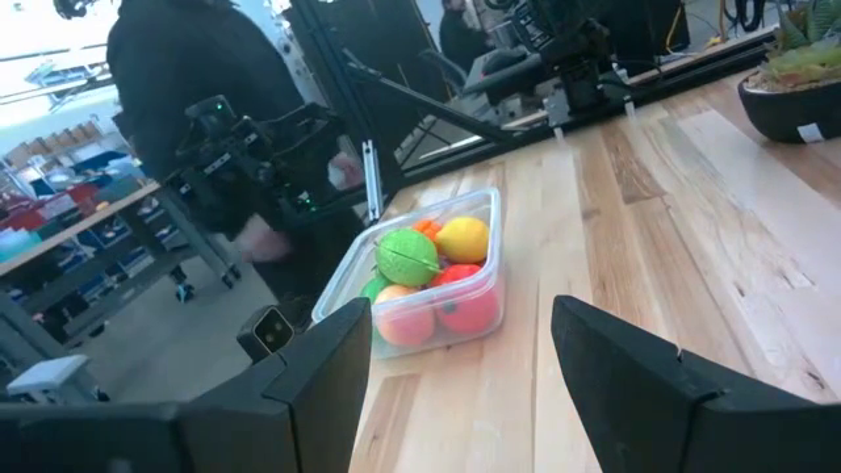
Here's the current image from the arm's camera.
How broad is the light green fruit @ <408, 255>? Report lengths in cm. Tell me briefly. The light green fruit @ <408, 255> is roughly 5.4 cm across.
